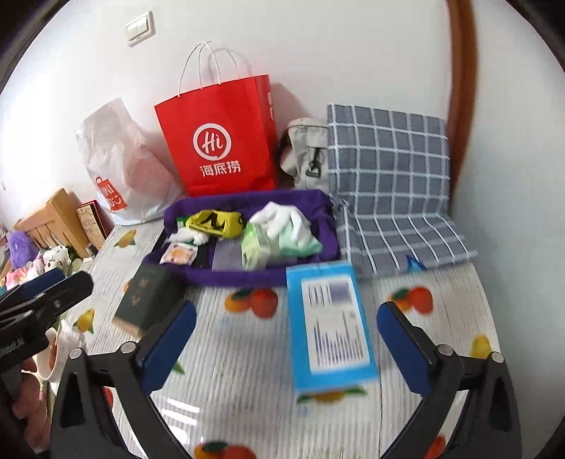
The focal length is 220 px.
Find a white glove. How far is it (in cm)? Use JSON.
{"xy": [273, 217], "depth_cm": 38.2}
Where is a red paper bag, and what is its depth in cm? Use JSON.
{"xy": [218, 129], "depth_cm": 37.5}
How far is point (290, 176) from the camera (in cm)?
53.1
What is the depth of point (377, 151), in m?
0.344
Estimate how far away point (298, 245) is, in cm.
33.2
